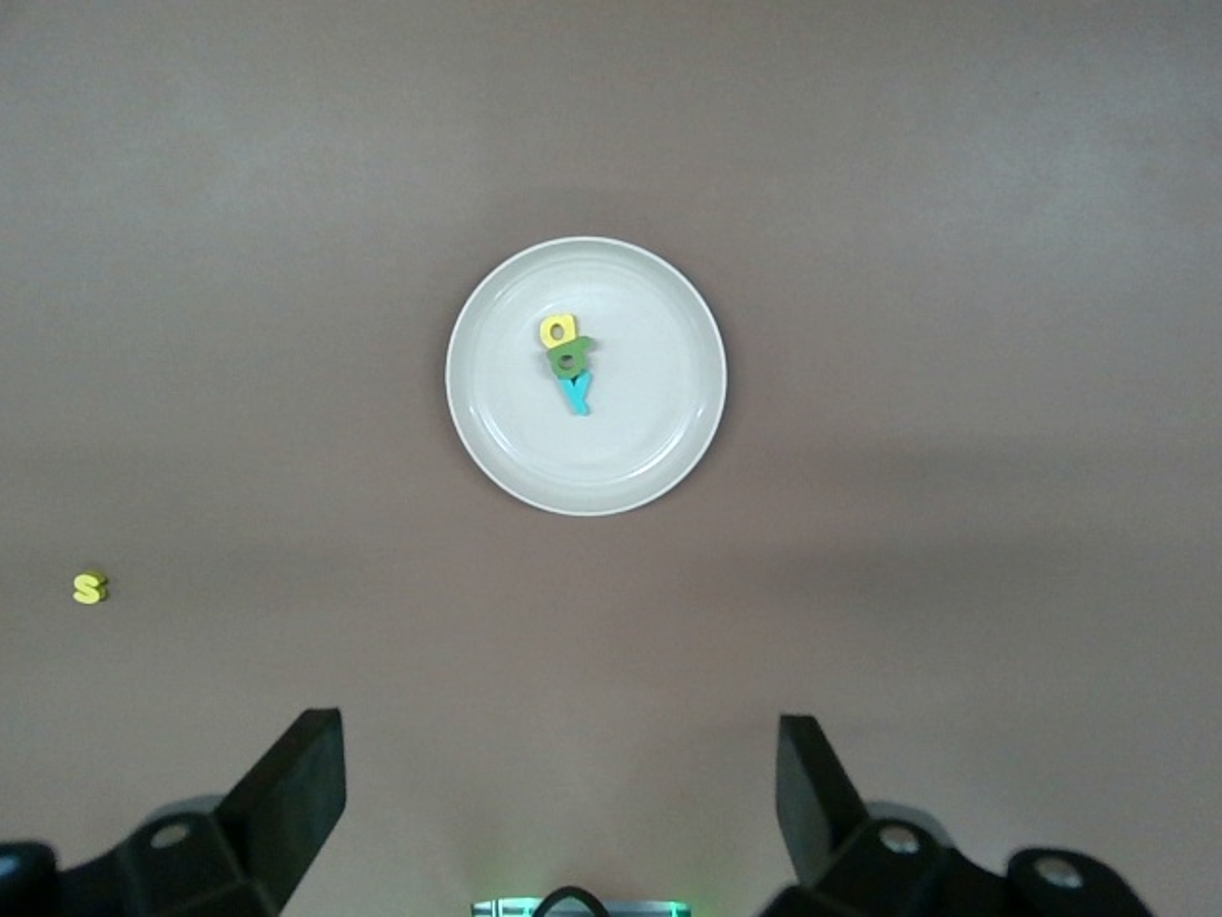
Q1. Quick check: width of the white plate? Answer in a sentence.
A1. My estimate is 19.8 cm.

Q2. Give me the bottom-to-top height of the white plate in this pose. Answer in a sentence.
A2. It's 1.8 cm tall.

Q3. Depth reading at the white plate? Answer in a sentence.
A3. It's about 54.0 cm away.

